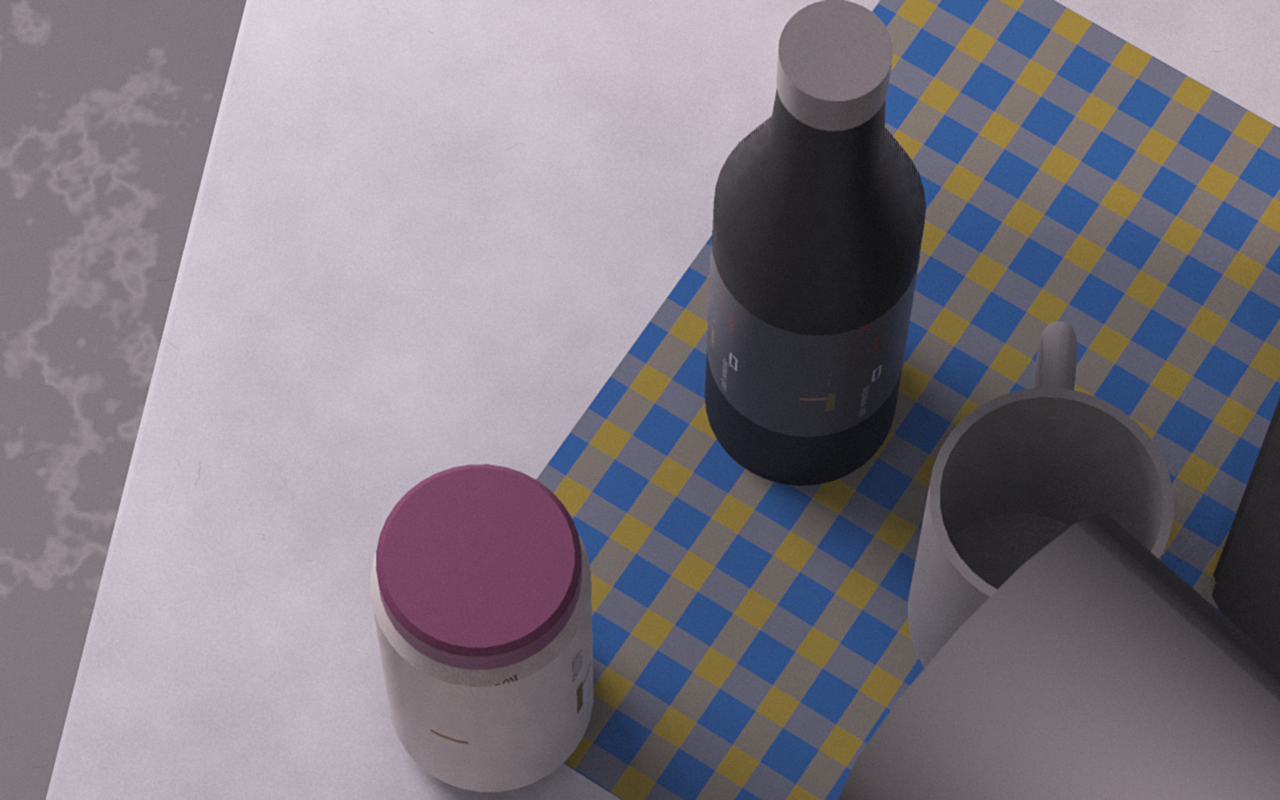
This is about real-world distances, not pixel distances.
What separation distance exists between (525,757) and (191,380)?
175mm

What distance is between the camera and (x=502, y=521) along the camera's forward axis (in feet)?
3.735

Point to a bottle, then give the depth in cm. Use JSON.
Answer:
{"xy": [814, 260], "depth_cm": 113.6}

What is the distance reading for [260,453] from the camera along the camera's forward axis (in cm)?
127.8

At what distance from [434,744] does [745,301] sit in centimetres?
16.0

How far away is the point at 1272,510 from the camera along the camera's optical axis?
1170 mm

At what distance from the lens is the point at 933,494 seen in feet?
3.841

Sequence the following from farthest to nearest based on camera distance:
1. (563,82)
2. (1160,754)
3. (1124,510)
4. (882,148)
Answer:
(563,82), (1124,510), (882,148), (1160,754)

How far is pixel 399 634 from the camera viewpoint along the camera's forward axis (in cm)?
114.3

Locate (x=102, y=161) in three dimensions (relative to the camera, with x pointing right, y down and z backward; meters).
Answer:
(-0.281, -0.124, -2.145)

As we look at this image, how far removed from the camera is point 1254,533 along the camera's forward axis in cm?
119.5

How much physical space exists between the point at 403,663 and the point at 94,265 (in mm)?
1007

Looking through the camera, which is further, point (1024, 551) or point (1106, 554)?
point (1024, 551)

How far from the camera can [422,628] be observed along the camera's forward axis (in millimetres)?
1126

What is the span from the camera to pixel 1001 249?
1306 mm

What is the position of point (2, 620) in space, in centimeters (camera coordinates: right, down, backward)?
(-31.7, 11.0, -204.5)

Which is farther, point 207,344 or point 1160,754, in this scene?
point 207,344

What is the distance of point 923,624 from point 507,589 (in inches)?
6.13
